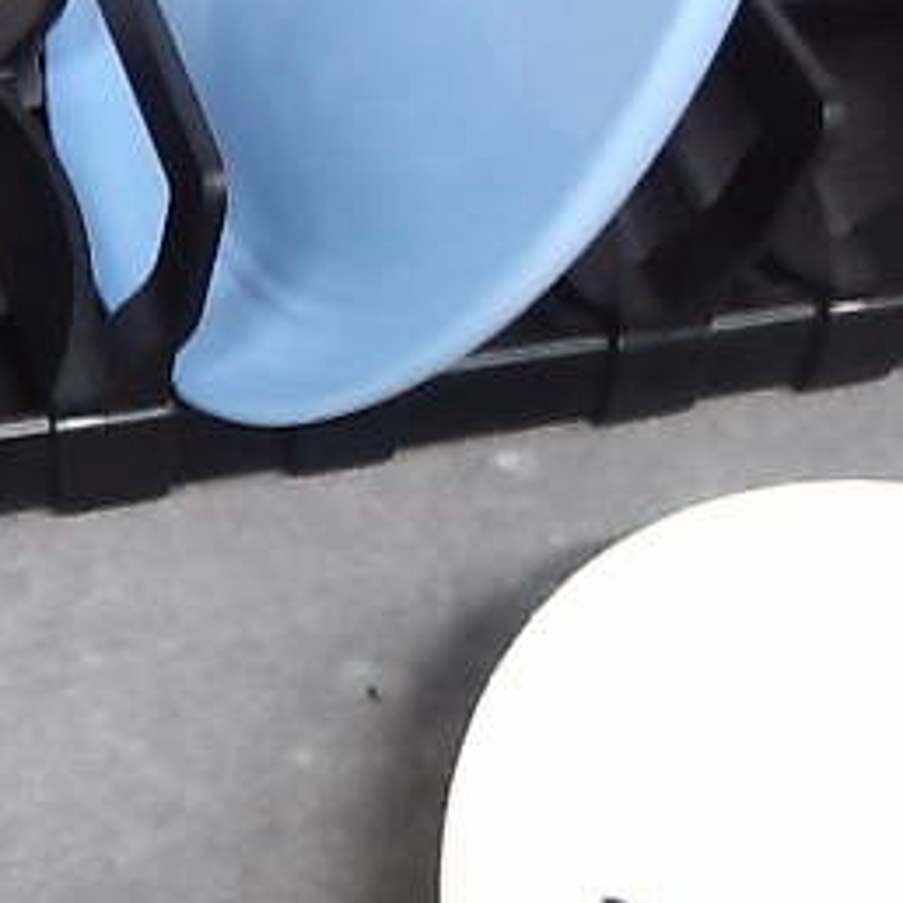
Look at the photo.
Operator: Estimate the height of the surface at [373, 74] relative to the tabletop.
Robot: 6.8 cm
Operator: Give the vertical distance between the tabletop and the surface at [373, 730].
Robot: 0.0 cm
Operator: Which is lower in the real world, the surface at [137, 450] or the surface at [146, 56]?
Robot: the surface at [137, 450]
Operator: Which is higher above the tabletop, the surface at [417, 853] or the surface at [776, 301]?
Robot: the surface at [776, 301]
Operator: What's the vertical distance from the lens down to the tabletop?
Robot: 26.1 cm
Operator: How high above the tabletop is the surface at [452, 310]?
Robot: 7.9 cm
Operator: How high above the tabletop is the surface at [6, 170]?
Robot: 2.4 cm
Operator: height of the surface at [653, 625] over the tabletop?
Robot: 1.6 cm
